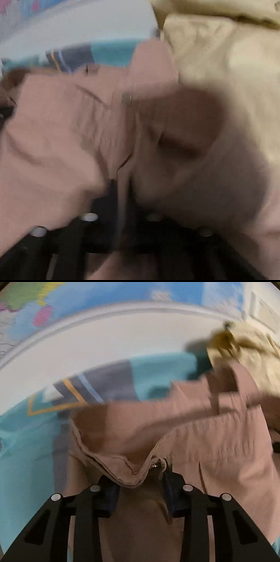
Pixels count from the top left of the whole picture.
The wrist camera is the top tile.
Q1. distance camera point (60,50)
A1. 33.2 centimeters.

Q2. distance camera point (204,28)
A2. 13.2 centimeters.

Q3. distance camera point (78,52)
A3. 31.7 centimeters.

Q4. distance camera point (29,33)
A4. 30.8 centimeters.

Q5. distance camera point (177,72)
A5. 16.8 centimeters.

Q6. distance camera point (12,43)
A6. 34.6 centimeters.

